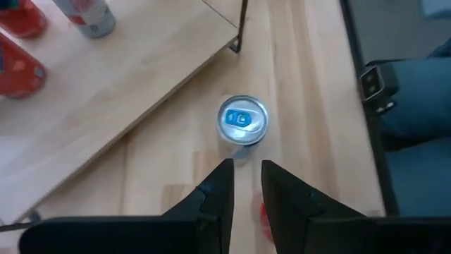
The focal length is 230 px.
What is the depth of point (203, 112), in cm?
36.5
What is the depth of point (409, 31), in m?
1.427
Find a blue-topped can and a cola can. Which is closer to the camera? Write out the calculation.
Blue-topped can: at (243, 118), depth ≈ 22.2 cm
Cola can: at (88, 13), depth ≈ 30.7 cm
Depths: 22.2 < 30.7
Closer: blue-topped can
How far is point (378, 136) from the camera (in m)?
0.357
